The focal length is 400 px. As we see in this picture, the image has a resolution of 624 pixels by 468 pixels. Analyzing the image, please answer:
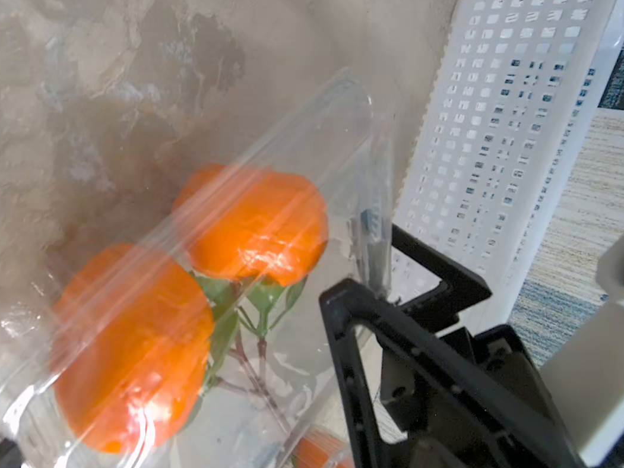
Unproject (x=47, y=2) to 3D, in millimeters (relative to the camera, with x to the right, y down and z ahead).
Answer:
(-79, -66, 105)

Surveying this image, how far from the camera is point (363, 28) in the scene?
0.267 meters

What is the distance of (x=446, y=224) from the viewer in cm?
38.3

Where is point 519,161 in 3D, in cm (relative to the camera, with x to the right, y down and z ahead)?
(15.0, -5.1, 34.3)

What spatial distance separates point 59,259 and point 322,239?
0.104 metres

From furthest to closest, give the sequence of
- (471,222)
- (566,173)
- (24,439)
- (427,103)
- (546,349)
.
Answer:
(546,349) > (566,173) > (427,103) > (471,222) > (24,439)

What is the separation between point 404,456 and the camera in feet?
0.529

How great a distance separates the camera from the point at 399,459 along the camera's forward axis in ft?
0.526

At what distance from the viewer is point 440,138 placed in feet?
1.282

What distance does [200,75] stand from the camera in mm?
164

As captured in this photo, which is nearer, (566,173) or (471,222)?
(471,222)

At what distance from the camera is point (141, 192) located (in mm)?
156

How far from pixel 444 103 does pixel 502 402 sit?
295 millimetres

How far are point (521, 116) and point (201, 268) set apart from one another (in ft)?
0.966

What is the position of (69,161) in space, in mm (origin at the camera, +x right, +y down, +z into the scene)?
(-85, -24, 126)

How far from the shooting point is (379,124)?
1.050 ft

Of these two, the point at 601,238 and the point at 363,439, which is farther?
the point at 601,238

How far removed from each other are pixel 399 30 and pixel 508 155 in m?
0.124

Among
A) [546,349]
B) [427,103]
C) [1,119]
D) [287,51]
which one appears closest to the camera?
[1,119]

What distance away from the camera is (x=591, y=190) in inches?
23.09

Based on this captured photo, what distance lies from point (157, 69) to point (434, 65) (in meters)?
0.301

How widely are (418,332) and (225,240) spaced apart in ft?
0.239
